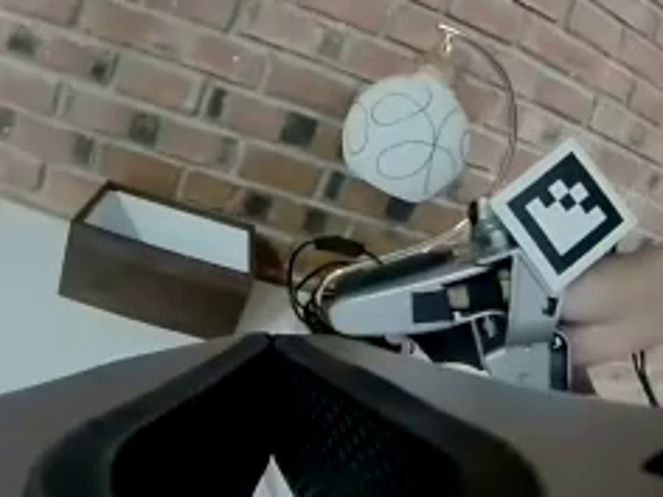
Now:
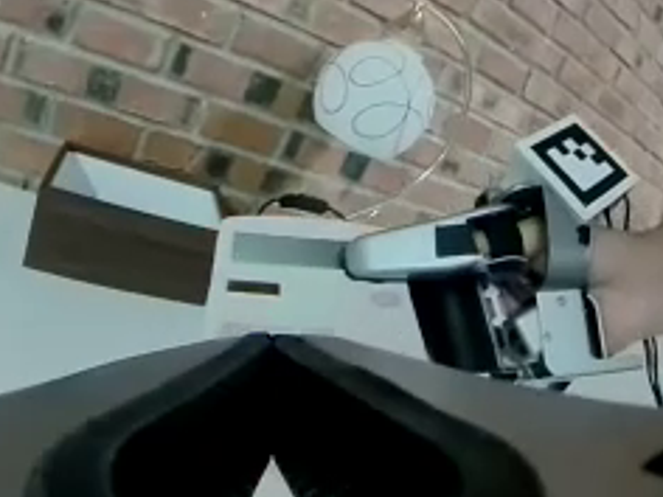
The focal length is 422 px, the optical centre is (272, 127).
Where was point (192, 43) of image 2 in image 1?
[226, 86]
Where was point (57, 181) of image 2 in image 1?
[91, 217]
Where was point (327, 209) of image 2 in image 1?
[361, 251]
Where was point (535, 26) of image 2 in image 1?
[597, 49]
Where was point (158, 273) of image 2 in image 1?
[184, 309]
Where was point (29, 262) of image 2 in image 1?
[62, 291]
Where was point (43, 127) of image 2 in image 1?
[91, 167]
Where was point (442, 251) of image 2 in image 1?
[417, 307]
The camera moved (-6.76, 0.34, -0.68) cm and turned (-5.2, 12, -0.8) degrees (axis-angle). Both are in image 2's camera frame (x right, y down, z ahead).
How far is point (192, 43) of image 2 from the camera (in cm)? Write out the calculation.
In image 1: (226, 86)
Lens distortion: small
With the camera's turn undone = (226, 86) rotated by (5.2, -12, 0.8) degrees = (133, 43)
Shift in x = 133 - 192 = -59 px
Pixels from centre = 133 - 272 = -139 px
Depth = (focal length · move right - pixels from centre · move ahead) / shift = (422 · (-6.76) - (-139) · (-0.68)) / (-59) = (-2852.72 - 94.52) / (-59) = -2947.24 / (-59) = 50.0 cm
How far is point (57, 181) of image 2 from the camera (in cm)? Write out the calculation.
In image 1: (91, 217)
Lens distortion: too large to triangulate
Depth by eye ≈ 41.3 cm
